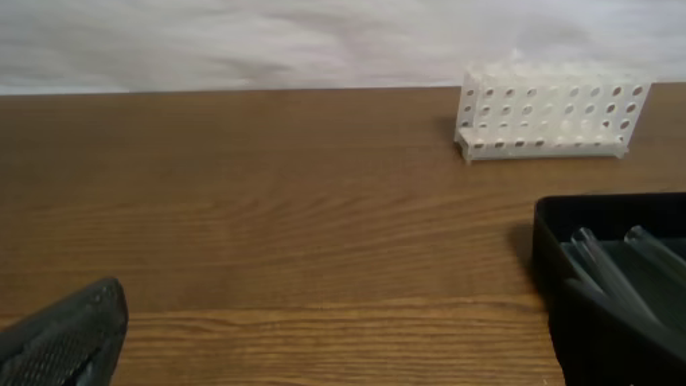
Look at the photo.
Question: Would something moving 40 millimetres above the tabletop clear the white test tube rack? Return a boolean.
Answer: False

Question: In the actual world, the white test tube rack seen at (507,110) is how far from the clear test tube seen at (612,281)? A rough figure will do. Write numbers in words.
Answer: One hundred ninety-one millimetres

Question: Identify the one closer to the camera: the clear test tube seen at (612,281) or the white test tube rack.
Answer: The clear test tube

